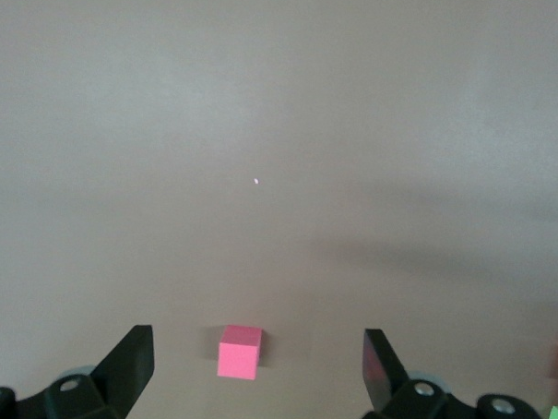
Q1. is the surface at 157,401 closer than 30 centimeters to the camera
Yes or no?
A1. No

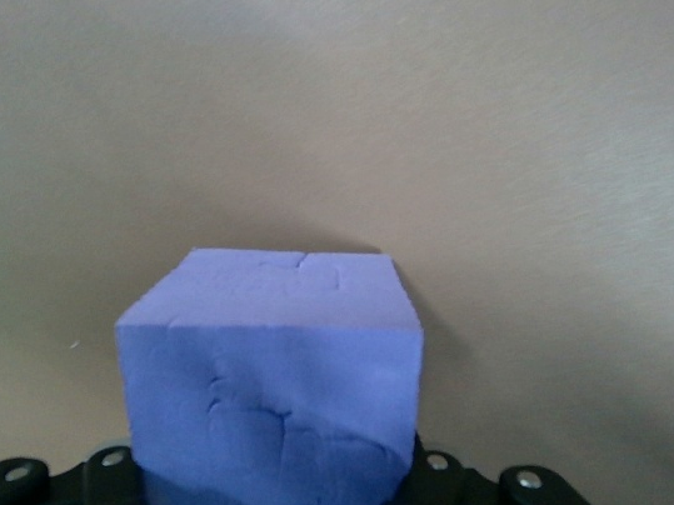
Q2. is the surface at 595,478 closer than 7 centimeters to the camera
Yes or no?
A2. No

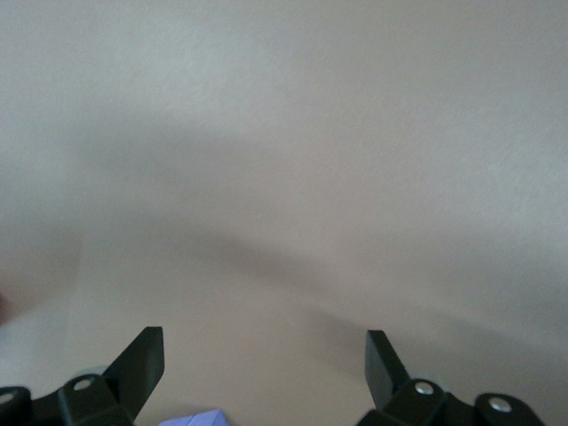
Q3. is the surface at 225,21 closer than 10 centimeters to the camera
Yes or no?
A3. No

